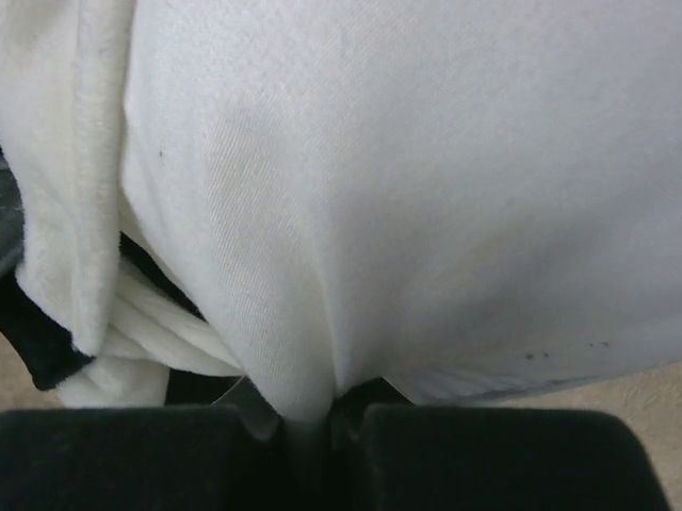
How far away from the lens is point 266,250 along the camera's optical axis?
7.9 centimetres

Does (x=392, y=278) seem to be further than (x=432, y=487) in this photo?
Yes

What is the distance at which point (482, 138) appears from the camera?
8.0cm

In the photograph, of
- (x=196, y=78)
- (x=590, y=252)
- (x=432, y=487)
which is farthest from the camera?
(x=590, y=252)

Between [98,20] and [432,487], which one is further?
[98,20]

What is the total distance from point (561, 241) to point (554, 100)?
2.8 centimetres

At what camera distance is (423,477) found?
3.2 centimetres

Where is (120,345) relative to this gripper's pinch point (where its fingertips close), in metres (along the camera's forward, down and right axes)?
(0.001, 0.001, -0.064)

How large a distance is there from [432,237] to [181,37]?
0.054 metres

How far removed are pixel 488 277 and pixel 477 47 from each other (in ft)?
0.140

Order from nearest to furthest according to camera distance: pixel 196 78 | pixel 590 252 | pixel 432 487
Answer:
pixel 432 487
pixel 196 78
pixel 590 252

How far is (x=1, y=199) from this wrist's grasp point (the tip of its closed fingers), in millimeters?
117

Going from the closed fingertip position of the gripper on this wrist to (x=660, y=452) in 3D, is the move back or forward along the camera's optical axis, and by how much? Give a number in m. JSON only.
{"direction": "forward", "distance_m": 0.087}

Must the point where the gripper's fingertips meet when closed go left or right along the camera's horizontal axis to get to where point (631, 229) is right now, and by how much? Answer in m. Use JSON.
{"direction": "right", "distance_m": 0.068}

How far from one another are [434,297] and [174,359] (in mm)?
96

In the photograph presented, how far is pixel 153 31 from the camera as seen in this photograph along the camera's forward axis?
0.251ft

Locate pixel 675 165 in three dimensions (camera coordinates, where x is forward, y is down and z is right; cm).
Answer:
(9.0, -1.7, 6.3)

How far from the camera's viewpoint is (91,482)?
3.1cm

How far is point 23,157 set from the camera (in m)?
0.108

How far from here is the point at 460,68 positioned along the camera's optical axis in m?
0.076

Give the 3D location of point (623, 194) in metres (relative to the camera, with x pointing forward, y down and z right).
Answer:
(0.090, -0.012, 0.054)

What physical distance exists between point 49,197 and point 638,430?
0.276 meters

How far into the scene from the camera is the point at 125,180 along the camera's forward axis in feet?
0.312

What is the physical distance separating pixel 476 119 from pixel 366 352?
0.156ft

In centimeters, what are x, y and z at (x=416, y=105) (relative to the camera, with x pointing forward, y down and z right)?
(7.6, -2.4, 1.2)

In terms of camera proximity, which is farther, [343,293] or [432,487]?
[343,293]

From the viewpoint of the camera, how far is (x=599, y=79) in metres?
0.081
